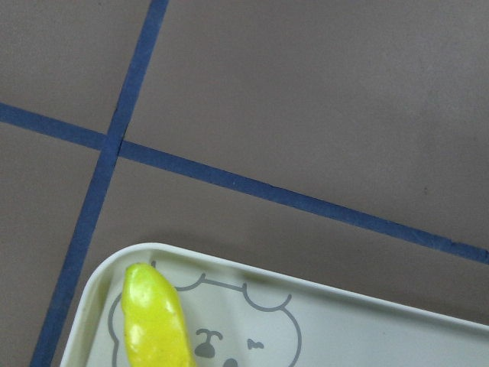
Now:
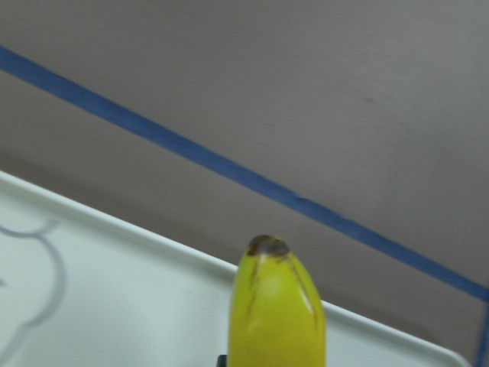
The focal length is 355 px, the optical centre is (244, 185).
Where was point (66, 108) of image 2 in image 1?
[280, 210]
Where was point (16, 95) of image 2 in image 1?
[248, 208]
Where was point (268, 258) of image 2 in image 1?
out of view
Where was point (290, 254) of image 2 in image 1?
out of view
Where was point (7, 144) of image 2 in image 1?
[249, 245]
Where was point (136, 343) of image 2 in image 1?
out of view
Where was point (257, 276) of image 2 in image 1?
out of view
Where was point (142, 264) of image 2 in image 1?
[349, 317]
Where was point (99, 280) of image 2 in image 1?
[323, 333]
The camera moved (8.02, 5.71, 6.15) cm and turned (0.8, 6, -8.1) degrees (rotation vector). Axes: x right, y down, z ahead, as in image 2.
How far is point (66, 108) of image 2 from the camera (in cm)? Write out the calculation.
Match in image 1: (280, 210)
Lens distortion: small
With the camera's turn undone = (280, 210) rotated by (-0.8, -6, 8.1) degrees = (239, 217)
Disparity in x = 239 - 66 = 173 px
Pixels from centre = 239 - 244 = -5 px
Depth = (focal length × move right - pixels from centre × move ahead) / disparity = (355 × 8.02 - (-5) × 6.15) / 173 = (2847.1 - (-30.75)) / 173 = 2877.85 / 173 = 16.6 cm
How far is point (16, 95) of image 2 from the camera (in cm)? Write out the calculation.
Match in image 1: (248, 208)
Lens distortion: small
With the camera's turn undone = (248, 208) rotated by (-0.8, -6, 8.1) degrees = (207, 211)
Disparity in x = 207 - 16 = 191 px
Pixels from centre = 207 - 244 = -37 px
Depth = (focal length × move right - pixels from centre × move ahead) / disparity = (355 × 8.02 - (-37) × 6.15) / 191 = (2847.1 - (-227.55)) / 191 = 3074.65 / 191 = 16.1 cm
